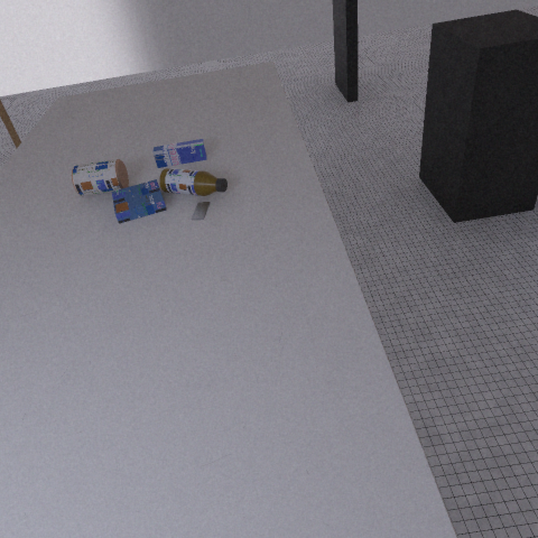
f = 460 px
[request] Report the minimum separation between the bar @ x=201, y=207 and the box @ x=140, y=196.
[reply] about 6.7 cm
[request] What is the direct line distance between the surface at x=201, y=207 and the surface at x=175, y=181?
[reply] about 9.3 cm
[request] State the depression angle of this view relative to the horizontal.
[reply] about 39 degrees
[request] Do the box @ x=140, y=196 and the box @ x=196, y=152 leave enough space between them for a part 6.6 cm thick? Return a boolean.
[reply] true
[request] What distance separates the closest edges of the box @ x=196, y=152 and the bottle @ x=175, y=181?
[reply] about 10.7 cm
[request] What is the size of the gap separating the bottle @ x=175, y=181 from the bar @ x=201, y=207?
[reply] about 1.8 cm
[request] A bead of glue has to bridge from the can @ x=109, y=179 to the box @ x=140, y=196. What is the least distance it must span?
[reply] about 1.0 cm
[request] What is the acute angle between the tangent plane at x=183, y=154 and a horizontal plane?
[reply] about 90 degrees
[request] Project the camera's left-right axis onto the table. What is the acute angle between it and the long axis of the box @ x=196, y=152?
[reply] about 6 degrees
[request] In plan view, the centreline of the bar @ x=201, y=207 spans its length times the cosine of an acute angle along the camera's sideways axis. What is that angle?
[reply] about 84 degrees
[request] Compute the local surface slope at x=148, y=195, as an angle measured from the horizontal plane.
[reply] about 0 degrees
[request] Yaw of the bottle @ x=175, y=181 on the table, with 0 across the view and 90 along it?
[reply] about 22 degrees
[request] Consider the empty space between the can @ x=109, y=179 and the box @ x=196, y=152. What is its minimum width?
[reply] about 8.1 cm
